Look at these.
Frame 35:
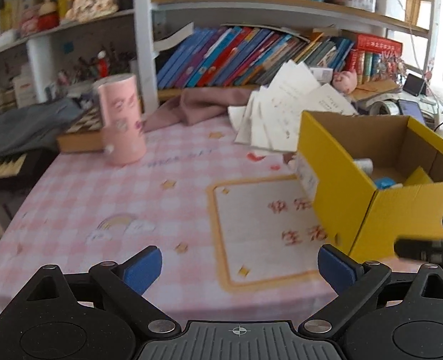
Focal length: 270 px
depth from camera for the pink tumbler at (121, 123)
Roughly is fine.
46 cm.
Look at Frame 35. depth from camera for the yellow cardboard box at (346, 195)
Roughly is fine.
28 cm.
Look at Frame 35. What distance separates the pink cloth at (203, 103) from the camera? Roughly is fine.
68 cm.
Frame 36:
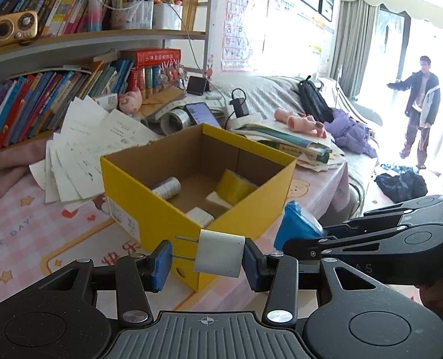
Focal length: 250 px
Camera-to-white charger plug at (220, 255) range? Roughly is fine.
13 cm.
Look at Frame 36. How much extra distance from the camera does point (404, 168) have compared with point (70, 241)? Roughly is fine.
208 cm.
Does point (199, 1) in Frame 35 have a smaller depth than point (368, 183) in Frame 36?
Yep.
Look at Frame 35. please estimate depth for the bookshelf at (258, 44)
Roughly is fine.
74 cm.
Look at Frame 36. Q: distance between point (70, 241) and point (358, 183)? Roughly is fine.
152 cm.
